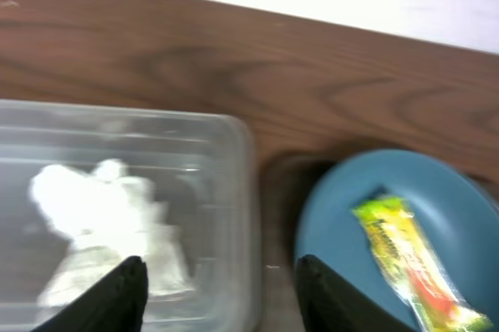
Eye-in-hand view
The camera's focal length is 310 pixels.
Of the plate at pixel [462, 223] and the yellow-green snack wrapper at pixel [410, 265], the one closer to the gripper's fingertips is the yellow-green snack wrapper.
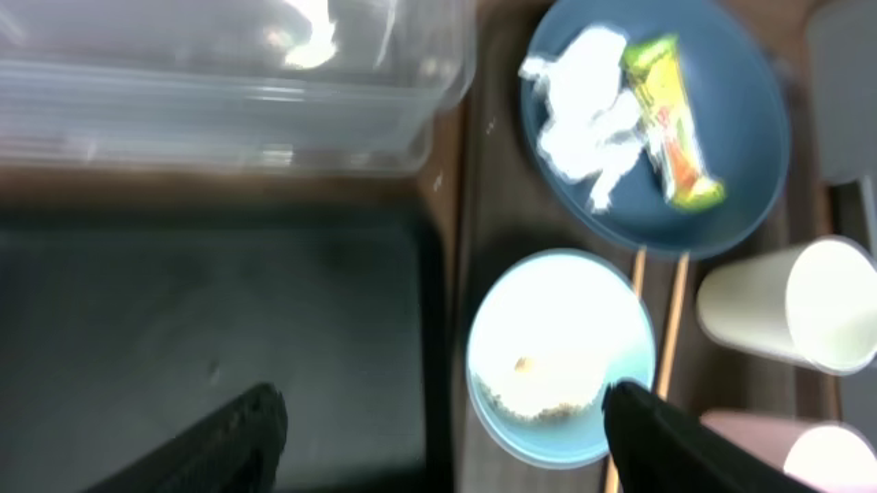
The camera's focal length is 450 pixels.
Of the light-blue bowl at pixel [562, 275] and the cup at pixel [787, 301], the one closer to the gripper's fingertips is the light-blue bowl.
